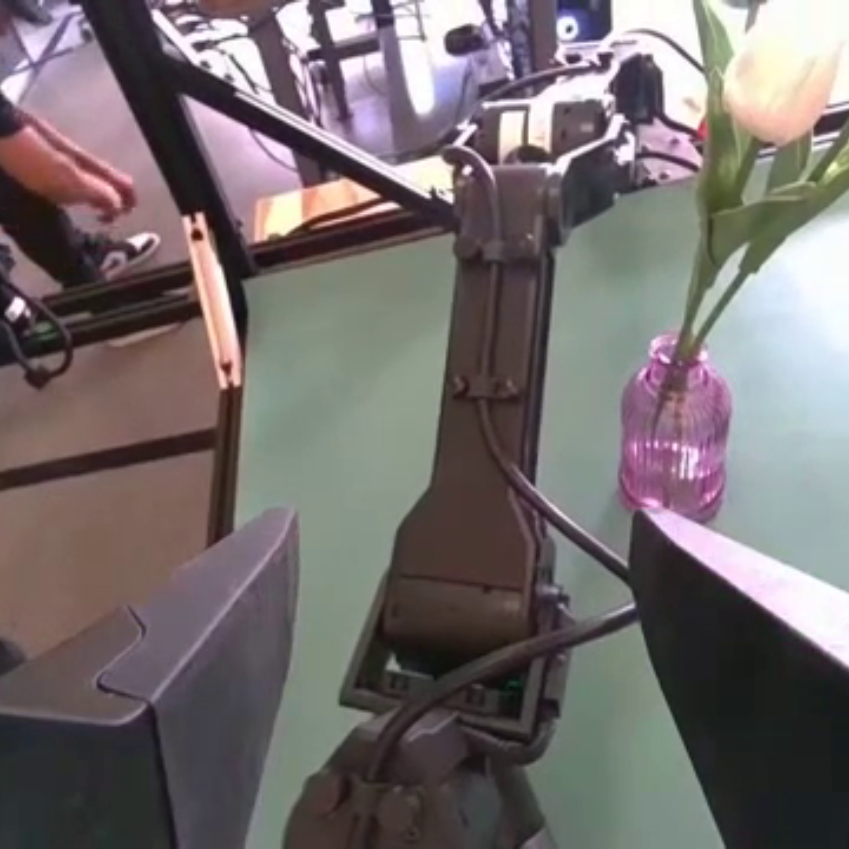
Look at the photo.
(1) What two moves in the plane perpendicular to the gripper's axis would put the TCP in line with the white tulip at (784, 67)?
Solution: It's 10.8 centimetres to the right and 7.5 centimetres up.
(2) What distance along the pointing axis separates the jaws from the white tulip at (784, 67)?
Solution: The white tulip at (784, 67) is 17.2 centimetres ahead.
